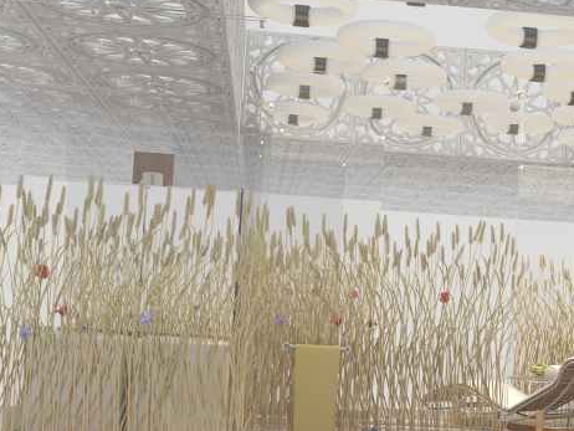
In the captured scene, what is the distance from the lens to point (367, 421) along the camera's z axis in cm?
697

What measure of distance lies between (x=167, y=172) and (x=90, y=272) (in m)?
0.65

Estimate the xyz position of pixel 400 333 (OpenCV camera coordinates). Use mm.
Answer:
(730, 758, 7020)

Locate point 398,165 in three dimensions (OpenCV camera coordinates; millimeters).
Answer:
(718, -320, 7098)

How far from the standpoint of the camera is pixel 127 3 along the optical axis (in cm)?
657

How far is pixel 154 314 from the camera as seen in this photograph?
575 cm

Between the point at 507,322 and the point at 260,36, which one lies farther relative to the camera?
the point at 507,322

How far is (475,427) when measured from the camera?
22.6 ft

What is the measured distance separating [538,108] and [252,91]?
715 cm

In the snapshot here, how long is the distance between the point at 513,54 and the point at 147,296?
152 inches

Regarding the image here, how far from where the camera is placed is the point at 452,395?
7000 mm

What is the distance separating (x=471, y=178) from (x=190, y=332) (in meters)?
2.33

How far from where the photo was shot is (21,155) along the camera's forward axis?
5.78 m

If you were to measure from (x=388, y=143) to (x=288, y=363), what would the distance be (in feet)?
5.08

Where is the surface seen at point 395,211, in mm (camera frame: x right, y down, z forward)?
(700, -24, 7074)

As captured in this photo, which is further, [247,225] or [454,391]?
[454,391]

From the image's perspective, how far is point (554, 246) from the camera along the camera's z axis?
10.9 meters

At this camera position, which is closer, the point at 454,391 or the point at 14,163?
the point at 14,163

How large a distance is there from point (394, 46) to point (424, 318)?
2.27 m

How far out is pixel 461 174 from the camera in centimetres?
710

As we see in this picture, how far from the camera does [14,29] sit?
19.1 ft
